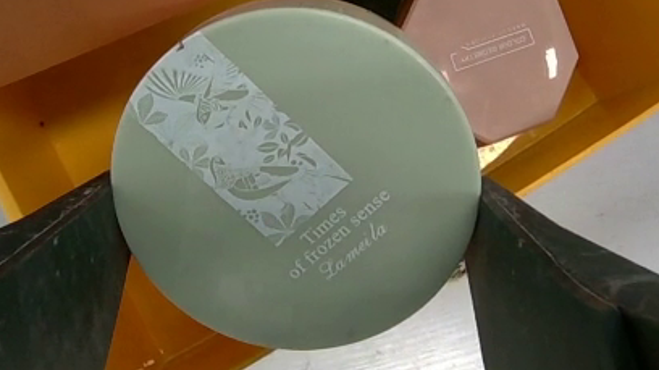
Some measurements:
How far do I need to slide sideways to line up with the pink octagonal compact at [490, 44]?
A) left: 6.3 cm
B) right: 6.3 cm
B)
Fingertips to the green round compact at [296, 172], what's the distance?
2.5 cm
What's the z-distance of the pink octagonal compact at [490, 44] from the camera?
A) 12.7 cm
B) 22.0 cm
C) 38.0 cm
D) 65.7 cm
B)
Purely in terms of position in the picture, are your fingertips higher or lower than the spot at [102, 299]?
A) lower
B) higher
B)
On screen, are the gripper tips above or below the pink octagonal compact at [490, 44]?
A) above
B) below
B)
